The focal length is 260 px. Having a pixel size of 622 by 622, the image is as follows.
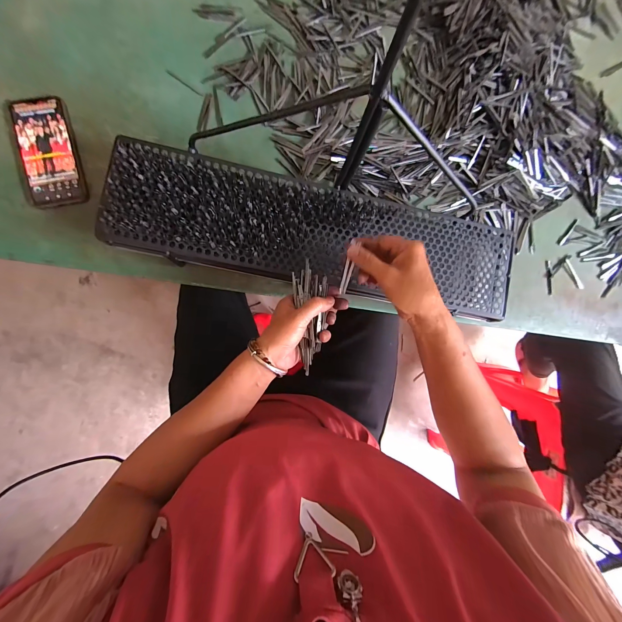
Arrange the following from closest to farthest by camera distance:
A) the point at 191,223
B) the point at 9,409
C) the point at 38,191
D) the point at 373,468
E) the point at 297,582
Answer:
the point at 297,582, the point at 373,468, the point at 191,223, the point at 38,191, the point at 9,409

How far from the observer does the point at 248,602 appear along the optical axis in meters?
0.162

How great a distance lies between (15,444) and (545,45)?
6.057ft

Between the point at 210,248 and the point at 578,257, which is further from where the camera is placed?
the point at 578,257

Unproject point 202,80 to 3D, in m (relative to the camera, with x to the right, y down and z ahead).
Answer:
(-0.182, -0.385, 0.440)

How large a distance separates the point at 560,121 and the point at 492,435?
0.591 m

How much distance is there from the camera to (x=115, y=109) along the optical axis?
0.428m

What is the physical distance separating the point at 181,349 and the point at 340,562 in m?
0.437

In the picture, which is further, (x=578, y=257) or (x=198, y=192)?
(x=578, y=257)

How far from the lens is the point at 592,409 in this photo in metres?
0.586

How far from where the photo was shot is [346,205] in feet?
1.245

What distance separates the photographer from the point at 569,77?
19.98 inches

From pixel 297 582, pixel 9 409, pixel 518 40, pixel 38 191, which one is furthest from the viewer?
pixel 9 409

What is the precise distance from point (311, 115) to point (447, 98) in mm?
253

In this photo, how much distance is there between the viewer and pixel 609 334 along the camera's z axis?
0.529 m

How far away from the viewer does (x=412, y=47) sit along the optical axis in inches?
18.89

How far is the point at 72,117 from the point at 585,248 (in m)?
0.939

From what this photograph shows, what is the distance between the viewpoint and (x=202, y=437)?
0.294m

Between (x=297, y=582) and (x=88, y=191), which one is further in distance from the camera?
(x=88, y=191)

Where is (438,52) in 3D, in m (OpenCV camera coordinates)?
(0.235, -0.476, 0.484)

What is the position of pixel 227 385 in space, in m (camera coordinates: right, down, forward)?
(-0.097, 0.087, 0.305)

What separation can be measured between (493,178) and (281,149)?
0.385 m

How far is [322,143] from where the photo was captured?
1.482 ft
